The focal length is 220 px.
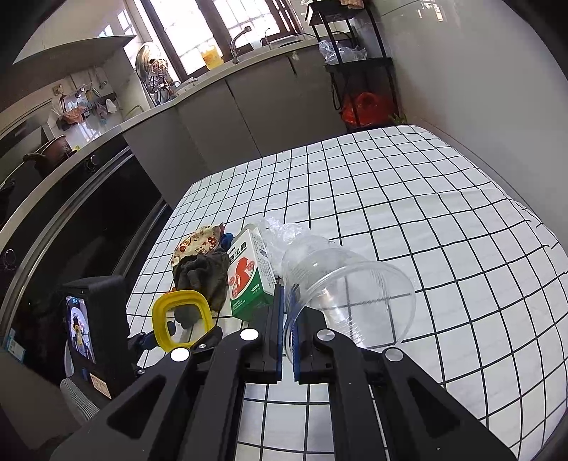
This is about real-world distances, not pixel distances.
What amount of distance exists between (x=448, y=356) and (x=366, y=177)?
295mm

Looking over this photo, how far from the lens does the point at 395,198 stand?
28.1cm

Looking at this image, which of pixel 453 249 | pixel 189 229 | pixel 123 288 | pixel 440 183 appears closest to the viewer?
pixel 123 288

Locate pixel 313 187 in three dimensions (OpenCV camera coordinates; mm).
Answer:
(50, -97, 372)

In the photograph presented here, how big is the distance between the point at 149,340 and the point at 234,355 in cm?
19.5

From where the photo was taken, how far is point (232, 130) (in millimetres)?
1129

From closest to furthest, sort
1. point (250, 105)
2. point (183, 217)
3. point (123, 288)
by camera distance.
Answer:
point (123, 288) → point (183, 217) → point (250, 105)

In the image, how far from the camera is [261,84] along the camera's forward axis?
3.037 ft

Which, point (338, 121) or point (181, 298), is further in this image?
point (338, 121)

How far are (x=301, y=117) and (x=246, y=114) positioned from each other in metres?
0.305

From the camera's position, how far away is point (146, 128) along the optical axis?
0.782m

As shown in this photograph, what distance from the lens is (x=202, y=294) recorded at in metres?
0.252

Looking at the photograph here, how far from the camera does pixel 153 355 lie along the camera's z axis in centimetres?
23.3

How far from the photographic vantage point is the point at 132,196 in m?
0.708

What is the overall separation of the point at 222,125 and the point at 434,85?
109.6cm

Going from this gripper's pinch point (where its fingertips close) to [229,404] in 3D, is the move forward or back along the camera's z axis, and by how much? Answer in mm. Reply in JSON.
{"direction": "back", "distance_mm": 82}

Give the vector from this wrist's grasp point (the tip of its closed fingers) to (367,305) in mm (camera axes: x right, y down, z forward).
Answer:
(56, 8, 12)

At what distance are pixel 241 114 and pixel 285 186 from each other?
92.6 centimetres

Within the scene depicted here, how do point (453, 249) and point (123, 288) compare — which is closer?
point (123, 288)

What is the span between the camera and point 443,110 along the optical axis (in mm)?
390

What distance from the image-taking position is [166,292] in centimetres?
31.6

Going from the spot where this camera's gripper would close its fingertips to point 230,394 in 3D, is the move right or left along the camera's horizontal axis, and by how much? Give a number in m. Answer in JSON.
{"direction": "left", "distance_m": 0.017}

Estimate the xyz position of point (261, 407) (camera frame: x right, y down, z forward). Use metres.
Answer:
(-0.022, 0.150, 0.155)

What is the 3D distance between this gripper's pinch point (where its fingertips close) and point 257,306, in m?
0.089

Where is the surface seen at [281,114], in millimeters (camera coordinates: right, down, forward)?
(-22, -699, 1051)

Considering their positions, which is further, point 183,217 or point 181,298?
point 183,217

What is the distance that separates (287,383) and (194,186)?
1.932ft
